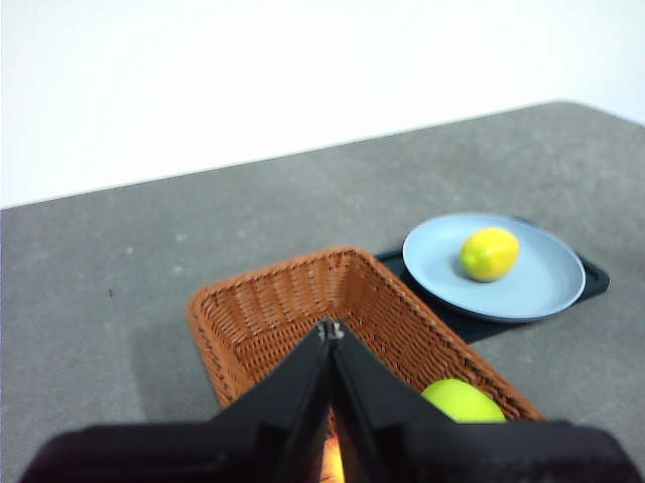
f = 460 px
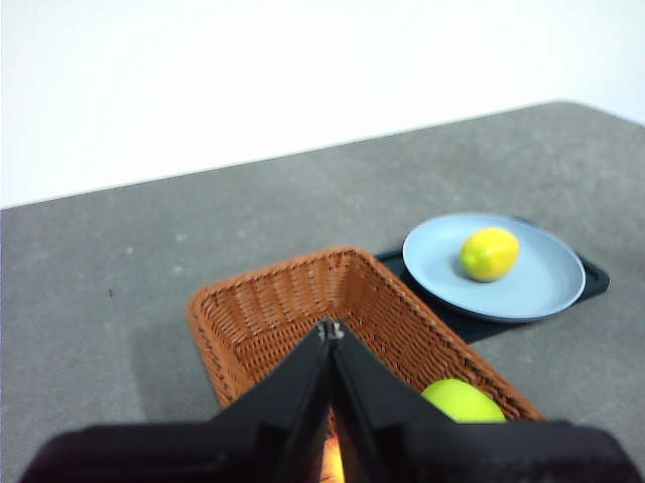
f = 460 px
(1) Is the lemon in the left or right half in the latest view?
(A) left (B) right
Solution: (B)
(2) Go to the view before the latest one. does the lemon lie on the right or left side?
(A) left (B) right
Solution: (B)
